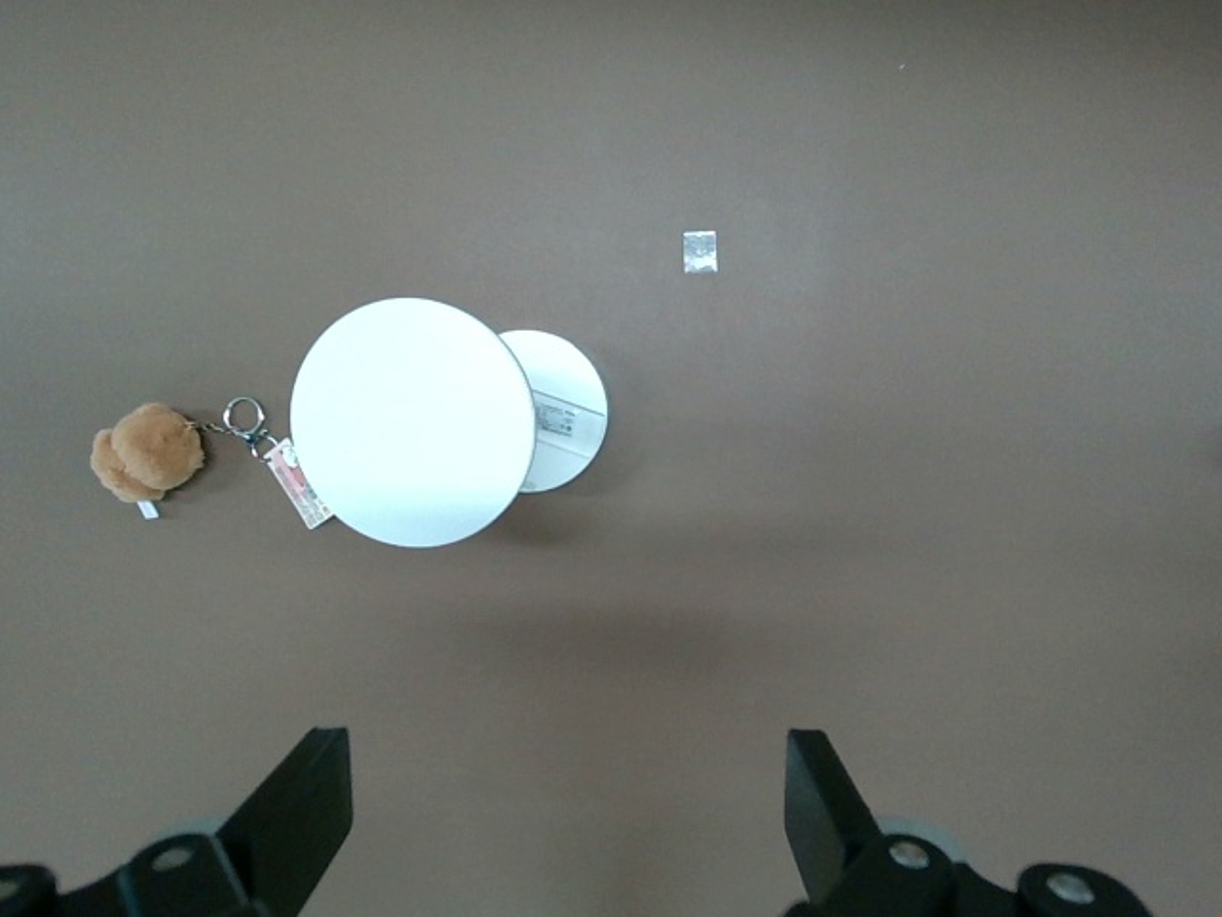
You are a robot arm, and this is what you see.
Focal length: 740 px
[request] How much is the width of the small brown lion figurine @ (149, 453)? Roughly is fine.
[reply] 8 centimeters
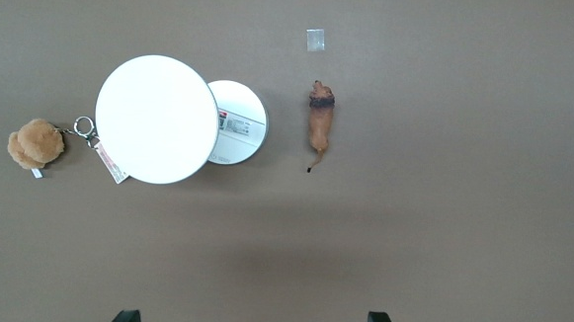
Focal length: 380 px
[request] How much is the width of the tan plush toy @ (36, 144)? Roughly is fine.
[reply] 7 centimeters
